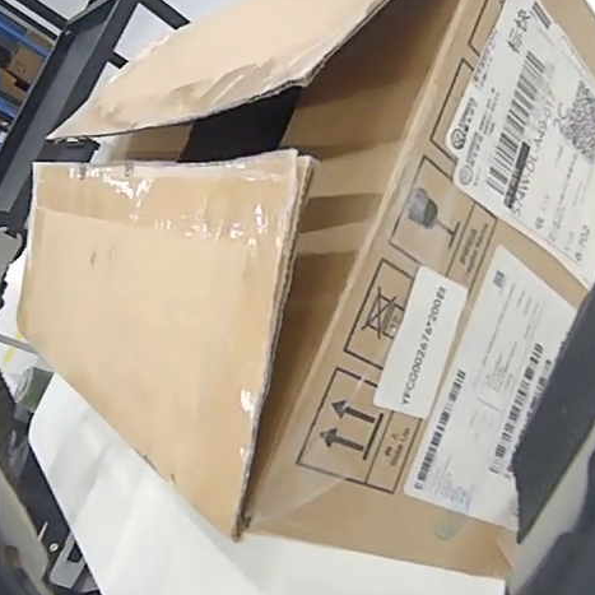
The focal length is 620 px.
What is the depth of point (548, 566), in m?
0.07
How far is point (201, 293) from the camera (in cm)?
22.9
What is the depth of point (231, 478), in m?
0.19
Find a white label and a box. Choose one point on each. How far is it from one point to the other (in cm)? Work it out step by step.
White label: pixel (517, 330), depth ≈ 25.4 cm
Box: pixel (319, 269), depth ≈ 21.4 cm
Offset across the image ≈ 8.8 cm
Depth offset = 25.4 - 21.4 = 4.0 cm
Distance = √(offset across the image² + depth offset²) = √(8.8² + 4.0²) = 9.7 cm
